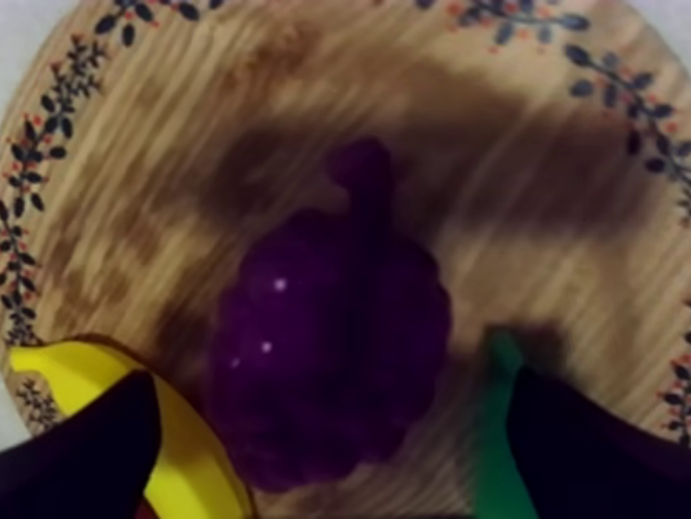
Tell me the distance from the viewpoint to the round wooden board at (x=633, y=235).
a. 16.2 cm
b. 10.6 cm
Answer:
a
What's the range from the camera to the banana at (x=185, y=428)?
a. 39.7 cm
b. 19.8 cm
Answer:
b
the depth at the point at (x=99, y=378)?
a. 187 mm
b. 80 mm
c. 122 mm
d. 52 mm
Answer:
a
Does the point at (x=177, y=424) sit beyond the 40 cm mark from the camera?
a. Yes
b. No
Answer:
b
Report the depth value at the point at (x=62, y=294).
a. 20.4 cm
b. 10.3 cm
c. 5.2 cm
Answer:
a
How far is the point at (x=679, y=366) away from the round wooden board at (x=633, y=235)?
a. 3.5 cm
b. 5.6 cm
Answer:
b
